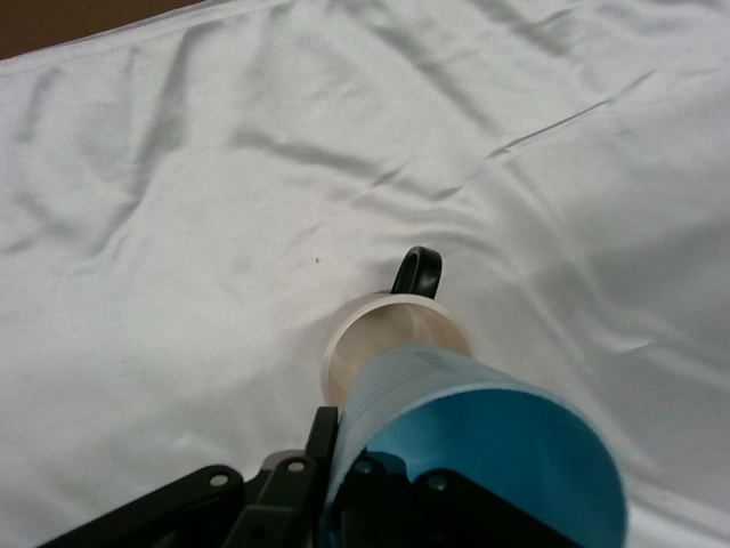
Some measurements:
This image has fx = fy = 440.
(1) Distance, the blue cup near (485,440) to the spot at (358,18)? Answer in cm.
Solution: 30.8 cm.
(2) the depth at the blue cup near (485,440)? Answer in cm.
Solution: 17.9 cm.
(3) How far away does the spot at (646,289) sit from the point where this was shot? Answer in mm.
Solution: 368 mm.
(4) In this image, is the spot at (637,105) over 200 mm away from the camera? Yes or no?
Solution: Yes.
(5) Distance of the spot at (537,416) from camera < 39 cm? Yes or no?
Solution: Yes.
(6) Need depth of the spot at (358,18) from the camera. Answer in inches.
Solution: 13.1 in.
